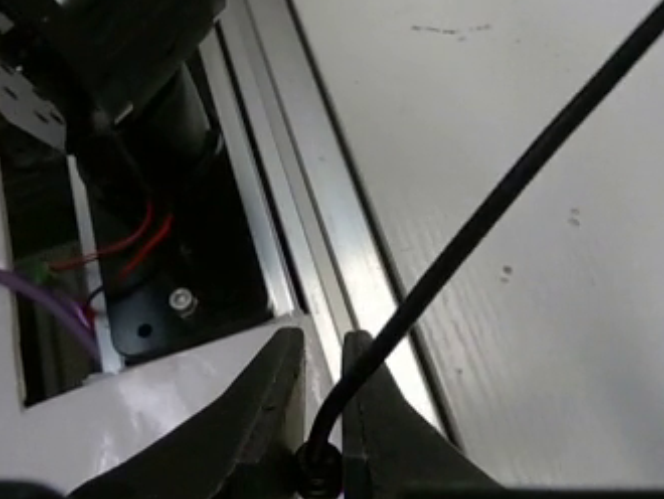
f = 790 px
1. ok so pixel column 33, row 7 and pixel column 552, row 168, which one is further away from the camera in this shot
Pixel column 552, row 168
2. Which is farther away in this picture, pixel column 85, row 419 or pixel column 232, row 479?
Pixel column 85, row 419
3. Tell me the distance from the viewpoint to pixel column 115, row 411. (in cm) Roughly is fine.
33 centimetres
4. Find the distance between pixel column 232, row 324 and the camera. (in cm) Roughly is fine.
34 centimetres
5. I'd like the distance from the camera to pixel column 347, row 236. (in cm) Roughly is fine.
36 centimetres
